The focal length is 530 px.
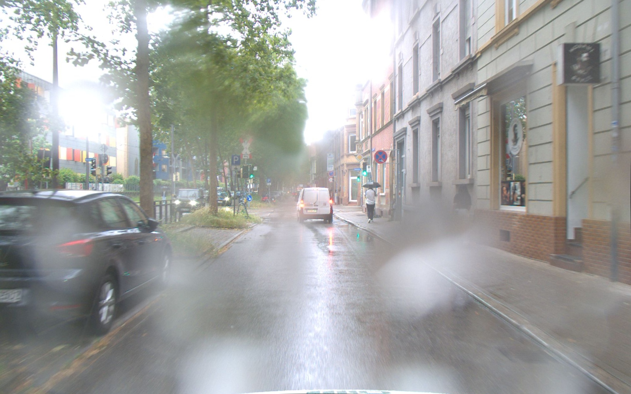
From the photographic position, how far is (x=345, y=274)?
10.00 metres

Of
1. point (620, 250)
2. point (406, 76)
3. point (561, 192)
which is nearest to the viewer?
point (620, 250)

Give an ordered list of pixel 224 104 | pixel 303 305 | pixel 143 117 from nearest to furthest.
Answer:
pixel 303 305, pixel 143 117, pixel 224 104

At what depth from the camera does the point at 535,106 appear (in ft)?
35.2

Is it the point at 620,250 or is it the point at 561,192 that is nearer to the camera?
the point at 620,250

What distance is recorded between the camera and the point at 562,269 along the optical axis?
29.7ft

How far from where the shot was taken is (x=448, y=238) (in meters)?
13.8

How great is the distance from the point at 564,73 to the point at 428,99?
37.7 feet

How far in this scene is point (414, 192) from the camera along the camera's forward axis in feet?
71.5

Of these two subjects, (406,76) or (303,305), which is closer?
(303,305)

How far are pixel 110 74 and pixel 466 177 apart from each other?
396 inches

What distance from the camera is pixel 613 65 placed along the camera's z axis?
8.05m

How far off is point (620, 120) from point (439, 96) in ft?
34.0

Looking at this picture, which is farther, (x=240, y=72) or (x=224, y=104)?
(x=224, y=104)

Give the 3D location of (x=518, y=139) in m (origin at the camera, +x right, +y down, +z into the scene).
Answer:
(4.46, -1.18, 11.96)

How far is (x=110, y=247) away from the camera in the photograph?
5.46 meters

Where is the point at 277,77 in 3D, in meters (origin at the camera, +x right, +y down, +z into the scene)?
(-2.04, -5.20, 24.84)

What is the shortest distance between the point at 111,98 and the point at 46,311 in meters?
10.1

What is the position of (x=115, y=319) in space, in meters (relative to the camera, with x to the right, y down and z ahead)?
(-1.96, 1.14, 5.05)

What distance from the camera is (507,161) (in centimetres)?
1292

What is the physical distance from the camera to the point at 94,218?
17.0 feet

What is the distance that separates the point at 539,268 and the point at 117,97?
970cm

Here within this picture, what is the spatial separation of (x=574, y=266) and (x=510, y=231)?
3.24m
